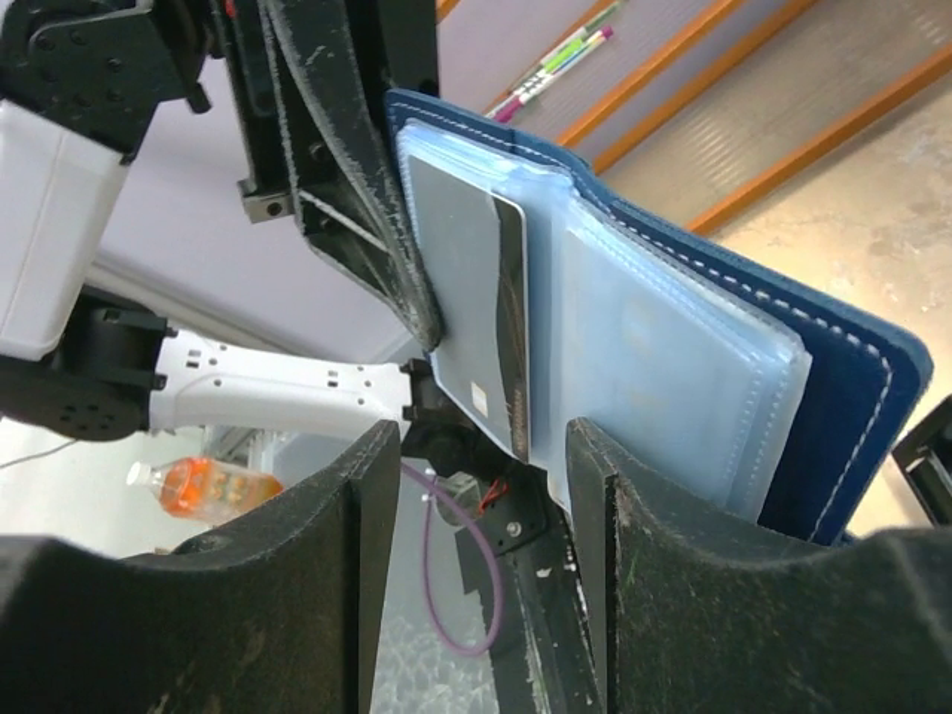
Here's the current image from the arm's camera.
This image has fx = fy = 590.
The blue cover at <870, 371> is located 87 mm from the end effector's fingertips.
